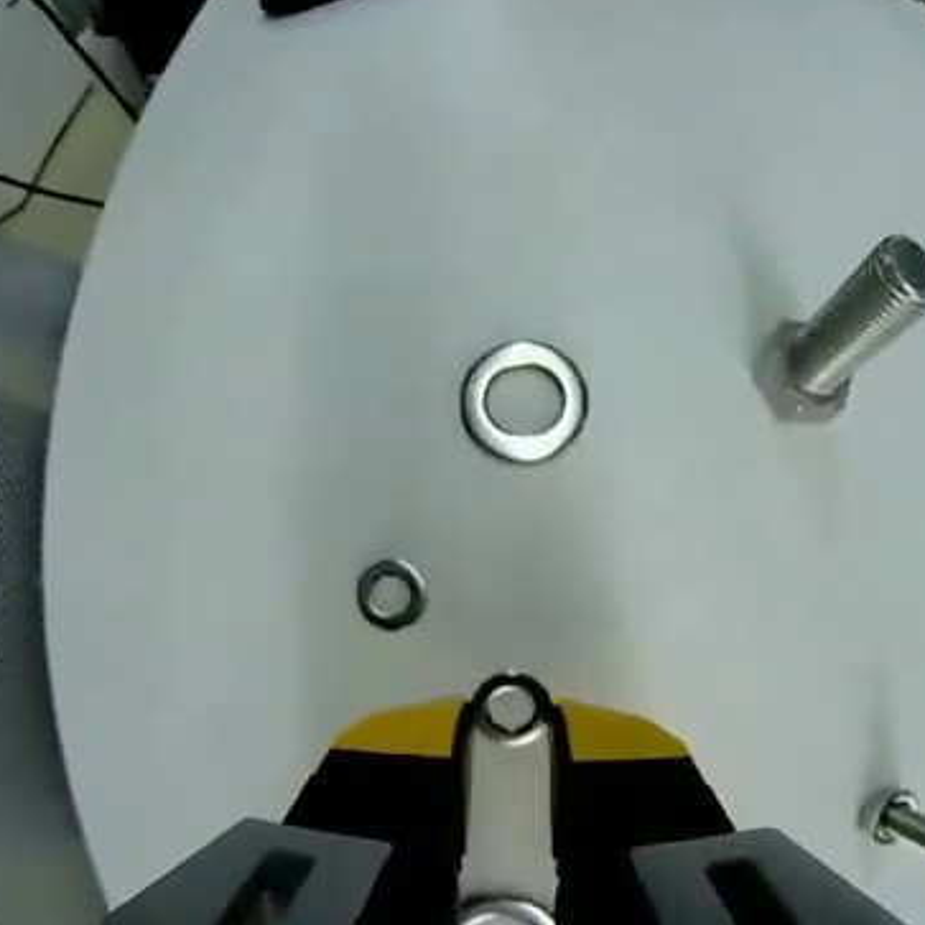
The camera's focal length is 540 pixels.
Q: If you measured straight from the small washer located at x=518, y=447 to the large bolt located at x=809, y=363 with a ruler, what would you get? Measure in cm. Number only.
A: 8.6
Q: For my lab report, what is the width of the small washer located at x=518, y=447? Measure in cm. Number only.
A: 3.5
